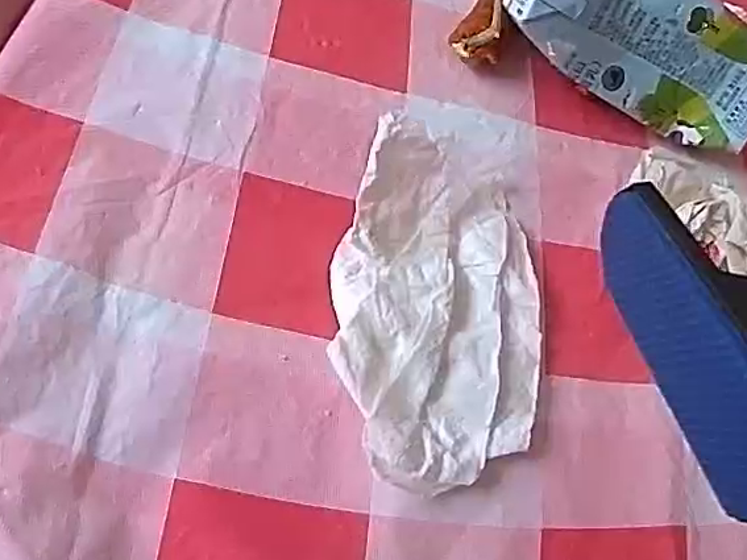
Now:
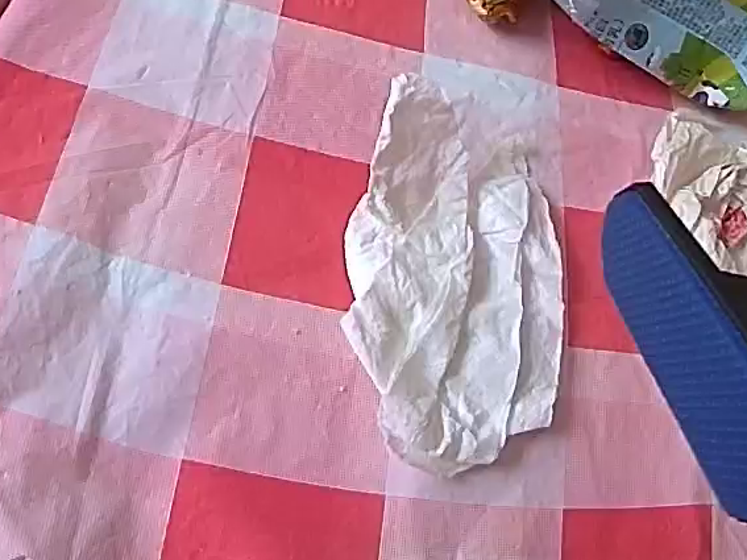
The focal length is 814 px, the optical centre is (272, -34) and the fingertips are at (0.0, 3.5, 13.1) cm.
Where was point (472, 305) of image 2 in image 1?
[453, 334]
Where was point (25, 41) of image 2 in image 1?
[24, 77]
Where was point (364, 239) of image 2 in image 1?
[349, 271]
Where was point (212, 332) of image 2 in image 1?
[203, 357]
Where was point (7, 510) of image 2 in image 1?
[6, 525]
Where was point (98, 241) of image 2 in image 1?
[94, 270]
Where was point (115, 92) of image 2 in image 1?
[110, 128]
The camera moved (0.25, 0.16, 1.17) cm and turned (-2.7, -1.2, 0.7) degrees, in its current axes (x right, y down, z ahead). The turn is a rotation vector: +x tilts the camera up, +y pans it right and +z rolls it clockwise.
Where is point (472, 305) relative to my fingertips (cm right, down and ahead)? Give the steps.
Match in image 1: (453, 334)
Lens distortion: too large to triangulate
Depth ≈ 22.8 cm
Right of the camera ≈ 6.1 cm
Down from the camera ≈ 10.3 cm
Offset = (right, down, depth) - fingertips = (6.1, 10.3, 22.8) - (0.0, 3.5, 13.1) = (6.1, 6.8, 9.7) cm
Between the fingers? no
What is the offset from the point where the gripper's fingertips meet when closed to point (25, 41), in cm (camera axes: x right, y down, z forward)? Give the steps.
Match in image 1: (24, 77)
Lens distortion: too large to triangulate
Depth ≈ 26.5 cm
Right of the camera ≈ -8.3 cm
Down from the camera ≈ 2.5 cm
Offset = (right, down, depth) - fingertips = (-8.3, 2.5, 26.5) - (0.0, 3.5, 13.1) = (-8.3, -1.0, 13.4) cm
Between the fingers? no
